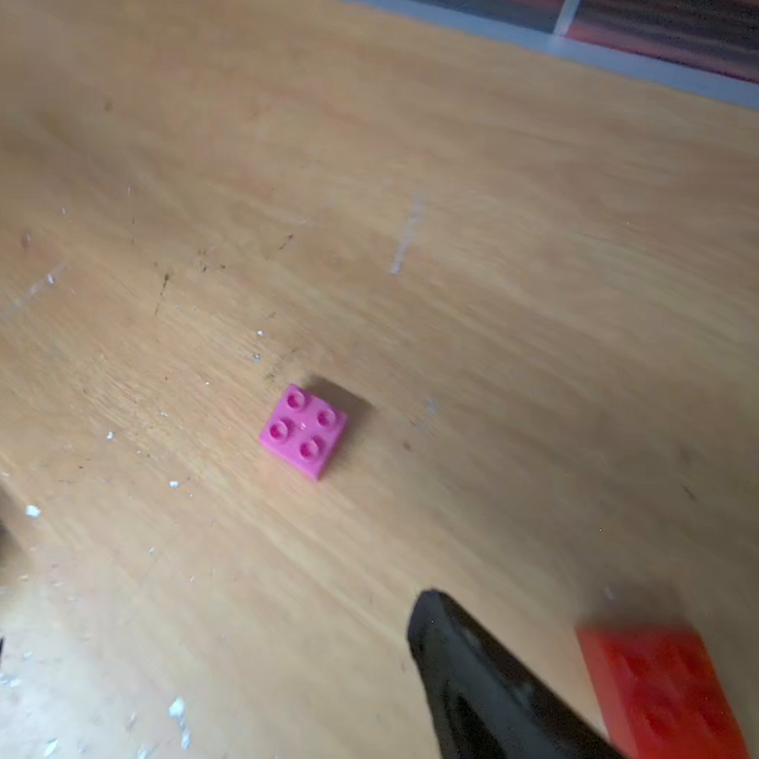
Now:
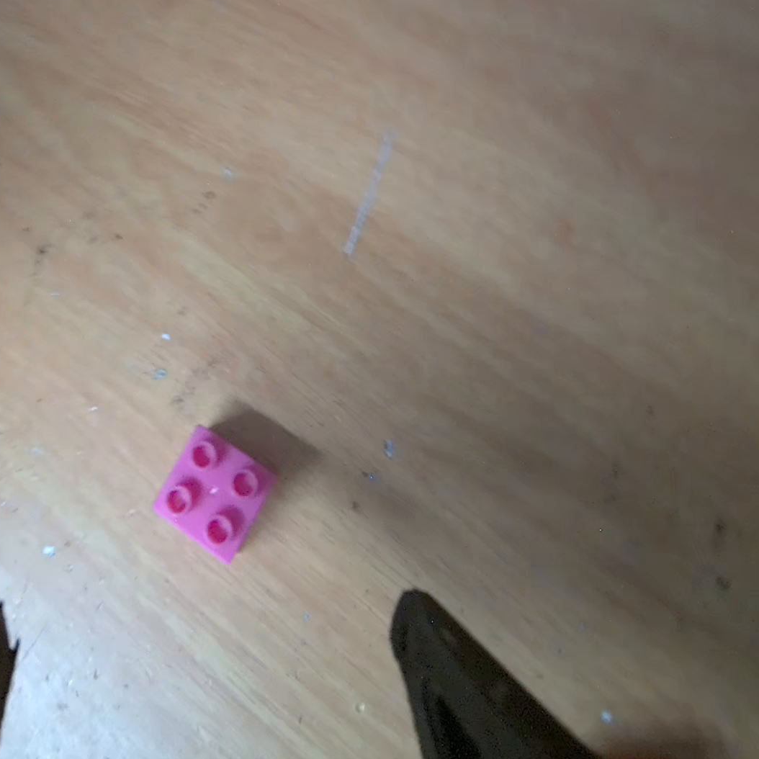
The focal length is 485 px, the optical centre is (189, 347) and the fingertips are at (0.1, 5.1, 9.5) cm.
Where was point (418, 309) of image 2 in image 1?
[447, 309]
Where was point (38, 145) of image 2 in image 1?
[163, 207]
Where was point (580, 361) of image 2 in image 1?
[570, 342]
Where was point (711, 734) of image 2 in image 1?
[690, 603]
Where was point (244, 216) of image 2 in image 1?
[316, 250]
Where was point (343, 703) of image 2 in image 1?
[403, 589]
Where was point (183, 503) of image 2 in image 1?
[281, 434]
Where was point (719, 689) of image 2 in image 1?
[693, 569]
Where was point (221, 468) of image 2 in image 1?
[308, 409]
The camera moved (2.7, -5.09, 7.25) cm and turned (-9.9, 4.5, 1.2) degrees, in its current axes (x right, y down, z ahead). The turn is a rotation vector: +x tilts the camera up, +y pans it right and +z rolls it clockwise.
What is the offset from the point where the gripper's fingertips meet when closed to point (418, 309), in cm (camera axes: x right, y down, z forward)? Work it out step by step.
In image 1: (447, 309)
Lens distortion: small
Corrected for the turn = (447, 309) rotated by (9.9, -4.5, -1.2) degrees = (405, 221)
Shift in y = 221 - 309 = -88 px
Pixels from centre = 221 - 347 = -126 px
Depth = (focal length · move down - pixels from centre · move ahead) / shift = (485 · (-5.09) - (-126) · 7.25) / (-88) = (-2468.65 - (-913.5)) / (-88) = -1555.15 / (-88) = 17.7 cm
Right of the camera = (x - centre x) · depth / focal length = (418 - 189) · 17.7 / 485 = 8.4 cm
Down from the camera = (y - centre y) · depth / focal length = (309 - 347) · 17.7 / 485 = -1.4 cm
Offset = (right, down, depth) - fingertips = (8.4, -1.4, 17.7) - (0.1, 5.1, 9.5) = (8.3, -6.5, 8.2) cm
Between the fingers? no
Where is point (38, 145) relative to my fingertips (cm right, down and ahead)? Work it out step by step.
In image 1: (163, 207)
Lens distortion: small
Corrected for the turn = (163, 207) rotated by (9.9, -4.5, -1.2) degrees = (117, 110)
Shift in x = 117 - 38 = 79 px
Pixels from centre = 117 - 189 = -72 px
Depth = (focal length · move right - pixels from centre · move ahead) / shift = (485 · 2.7 - (-72) · 7.25) / 79 = (1309.5 - (-522)) / 79 = 1831.5 / 79 = 23.2 cm
Right of the camera ≈ -7.3 cm
Down from the camera ≈ -9.0 cm
Offset = (right, down, depth) - fingertips = (-7.3, -9.0, 23.2) - (0.1, 5.1, 9.5) = (-7.4, -14.1, 13.7) cm
Between the fingers? no
